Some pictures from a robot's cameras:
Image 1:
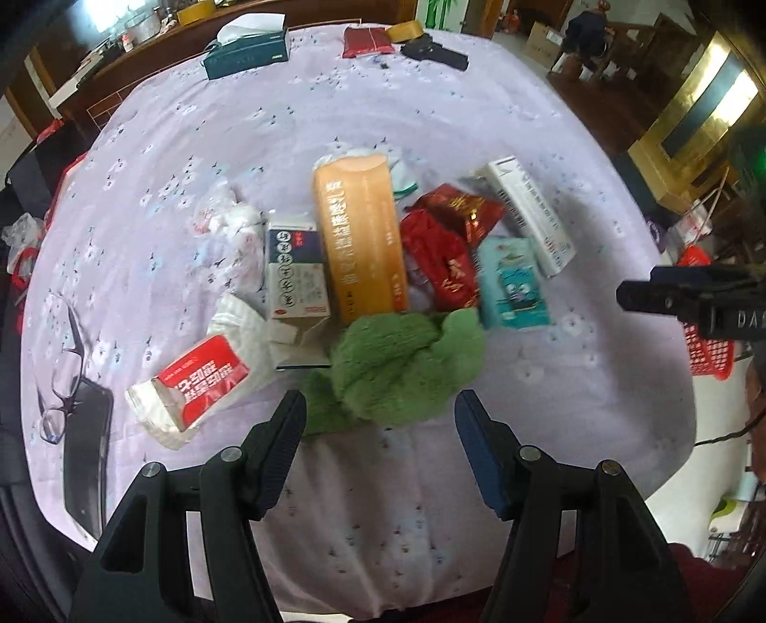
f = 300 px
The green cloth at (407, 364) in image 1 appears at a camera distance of 15.1 cm.
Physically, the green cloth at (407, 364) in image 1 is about 10.8 cm in length.
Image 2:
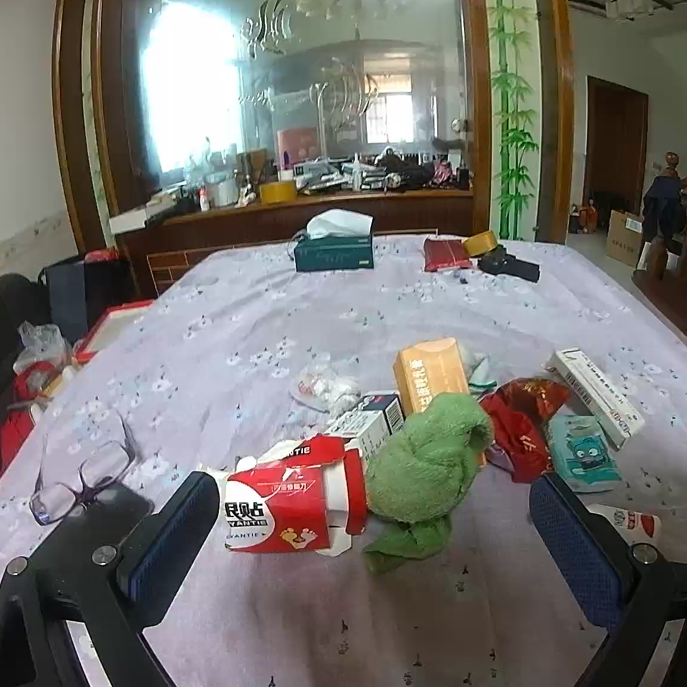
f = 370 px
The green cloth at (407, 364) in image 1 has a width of 6.2 cm.
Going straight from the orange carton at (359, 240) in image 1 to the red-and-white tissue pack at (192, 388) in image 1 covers 14.4 cm.
